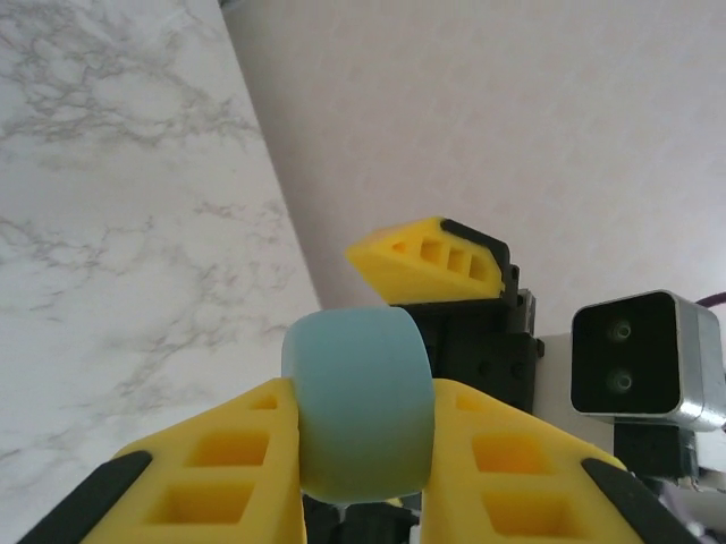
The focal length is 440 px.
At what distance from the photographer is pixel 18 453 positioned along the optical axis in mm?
297

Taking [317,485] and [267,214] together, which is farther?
[267,214]

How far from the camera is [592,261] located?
617 millimetres

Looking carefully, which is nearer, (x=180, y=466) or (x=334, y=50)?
(x=180, y=466)

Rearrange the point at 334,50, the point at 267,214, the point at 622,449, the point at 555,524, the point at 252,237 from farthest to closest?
1. the point at 334,50
2. the point at 267,214
3. the point at 252,237
4. the point at 622,449
5. the point at 555,524

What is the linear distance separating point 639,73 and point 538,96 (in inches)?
4.75

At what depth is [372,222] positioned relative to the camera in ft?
2.379

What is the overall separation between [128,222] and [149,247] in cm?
3.0

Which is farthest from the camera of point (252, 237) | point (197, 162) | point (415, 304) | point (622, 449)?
point (252, 237)

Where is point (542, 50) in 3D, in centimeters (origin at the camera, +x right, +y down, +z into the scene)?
(24.5, -29.8, 59.1)

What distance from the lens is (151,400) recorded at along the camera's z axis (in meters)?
0.396

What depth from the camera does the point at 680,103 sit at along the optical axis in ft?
1.795

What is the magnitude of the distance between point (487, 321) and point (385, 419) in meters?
0.135

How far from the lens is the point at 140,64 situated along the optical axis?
49.2 centimetres

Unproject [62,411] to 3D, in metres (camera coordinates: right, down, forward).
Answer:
(-0.223, 0.106, 0.328)

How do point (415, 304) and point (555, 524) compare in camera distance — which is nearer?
point (555, 524)

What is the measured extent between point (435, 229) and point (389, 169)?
54.8cm

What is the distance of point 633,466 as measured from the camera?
0.148 m

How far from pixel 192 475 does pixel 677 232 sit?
2.231ft

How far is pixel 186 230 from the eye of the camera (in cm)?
48.9

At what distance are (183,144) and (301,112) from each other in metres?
0.265

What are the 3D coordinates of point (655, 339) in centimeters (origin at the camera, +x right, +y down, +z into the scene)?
(9.8, 2.3, 14.6)

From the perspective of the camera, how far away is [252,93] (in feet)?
2.474
